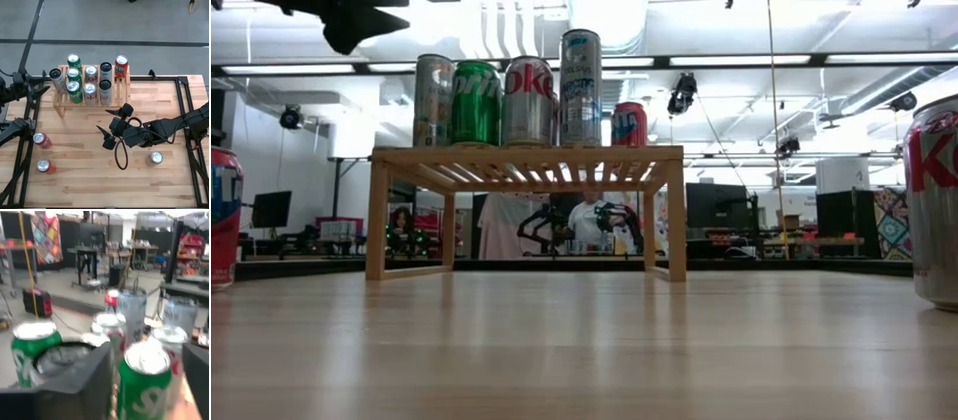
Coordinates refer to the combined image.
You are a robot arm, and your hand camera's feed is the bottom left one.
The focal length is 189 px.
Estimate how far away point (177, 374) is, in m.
0.28
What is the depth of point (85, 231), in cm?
394.5
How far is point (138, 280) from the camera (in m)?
5.13
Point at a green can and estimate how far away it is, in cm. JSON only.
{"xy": [143, 379], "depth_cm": 19.6}
